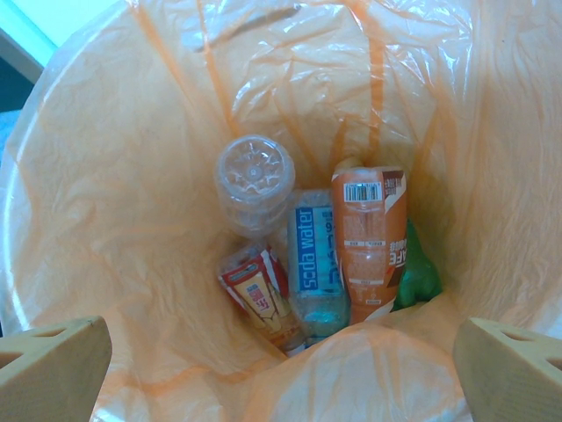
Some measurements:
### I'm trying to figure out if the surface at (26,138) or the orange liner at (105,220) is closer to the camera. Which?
The surface at (26,138)

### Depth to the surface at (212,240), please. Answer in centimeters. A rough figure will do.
35 centimetres

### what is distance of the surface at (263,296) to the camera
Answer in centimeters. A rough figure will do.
33 centimetres

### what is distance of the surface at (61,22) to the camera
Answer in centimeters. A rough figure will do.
55 centimetres

